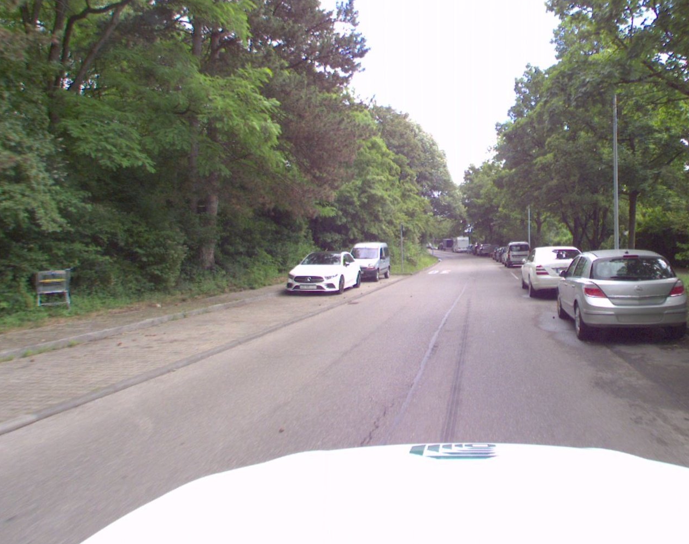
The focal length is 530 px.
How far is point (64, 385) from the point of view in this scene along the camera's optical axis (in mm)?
6607

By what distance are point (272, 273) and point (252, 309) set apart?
369 inches

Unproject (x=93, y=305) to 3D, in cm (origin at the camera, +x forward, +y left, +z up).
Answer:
(1355, 555, -72)

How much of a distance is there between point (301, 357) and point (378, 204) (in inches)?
956

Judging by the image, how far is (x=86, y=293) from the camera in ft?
47.5

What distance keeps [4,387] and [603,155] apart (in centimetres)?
2112

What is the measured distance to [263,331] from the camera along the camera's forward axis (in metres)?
10.4

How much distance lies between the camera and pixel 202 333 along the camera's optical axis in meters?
10.2

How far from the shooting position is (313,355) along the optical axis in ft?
25.9

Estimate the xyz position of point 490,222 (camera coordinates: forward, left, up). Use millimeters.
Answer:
(69337, -20009, 6664)

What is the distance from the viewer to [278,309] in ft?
45.3

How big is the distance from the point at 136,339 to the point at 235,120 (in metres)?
5.79

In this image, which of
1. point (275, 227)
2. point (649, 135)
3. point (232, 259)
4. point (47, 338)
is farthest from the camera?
point (275, 227)

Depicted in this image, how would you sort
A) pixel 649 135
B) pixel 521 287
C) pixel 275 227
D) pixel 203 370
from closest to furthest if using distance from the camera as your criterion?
1. pixel 203 370
2. pixel 649 135
3. pixel 521 287
4. pixel 275 227

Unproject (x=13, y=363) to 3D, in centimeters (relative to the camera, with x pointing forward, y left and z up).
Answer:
(813, 426, -117)

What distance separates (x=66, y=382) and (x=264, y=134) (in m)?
8.96

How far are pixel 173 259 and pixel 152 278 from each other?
91cm

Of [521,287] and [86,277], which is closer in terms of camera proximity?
[86,277]

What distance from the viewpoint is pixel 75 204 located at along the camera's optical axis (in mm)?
12583

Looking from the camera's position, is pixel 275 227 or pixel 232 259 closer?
pixel 232 259

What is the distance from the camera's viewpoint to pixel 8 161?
7196 mm

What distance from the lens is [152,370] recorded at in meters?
7.29

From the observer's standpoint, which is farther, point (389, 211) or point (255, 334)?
point (389, 211)
